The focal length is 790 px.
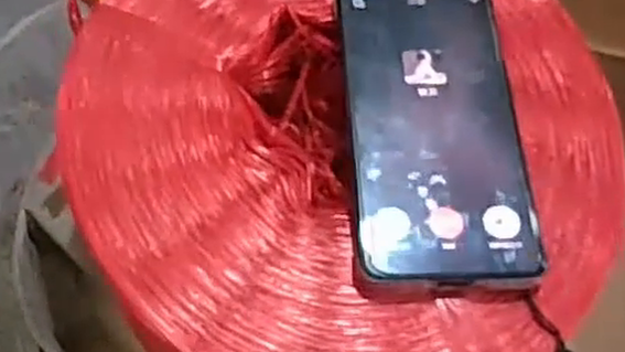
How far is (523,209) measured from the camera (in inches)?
13.78

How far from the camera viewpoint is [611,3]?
731mm

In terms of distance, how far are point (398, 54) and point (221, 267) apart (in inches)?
5.30

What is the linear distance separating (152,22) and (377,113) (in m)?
0.13

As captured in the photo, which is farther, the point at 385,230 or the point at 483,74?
the point at 483,74

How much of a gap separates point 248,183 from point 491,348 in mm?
125

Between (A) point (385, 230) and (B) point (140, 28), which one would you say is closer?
(A) point (385, 230)

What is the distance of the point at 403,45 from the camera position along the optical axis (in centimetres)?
39.3

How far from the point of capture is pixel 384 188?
0.35 metres

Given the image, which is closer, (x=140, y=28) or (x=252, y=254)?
(x=252, y=254)

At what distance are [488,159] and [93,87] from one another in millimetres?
190

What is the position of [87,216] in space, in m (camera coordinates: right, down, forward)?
(-0.101, 0.019, 0.347)

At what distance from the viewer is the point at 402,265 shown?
33.9cm

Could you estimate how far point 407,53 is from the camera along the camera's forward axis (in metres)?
0.39

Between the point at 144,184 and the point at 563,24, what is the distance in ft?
0.75

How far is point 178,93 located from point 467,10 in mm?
149

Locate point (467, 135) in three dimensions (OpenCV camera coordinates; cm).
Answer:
(6.9, -1.9, 37.0)

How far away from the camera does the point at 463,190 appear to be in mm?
355

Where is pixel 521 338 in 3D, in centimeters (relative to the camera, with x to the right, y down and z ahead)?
(8.4, 6.6, 34.0)

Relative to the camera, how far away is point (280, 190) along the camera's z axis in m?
0.37

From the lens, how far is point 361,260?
34.3 cm
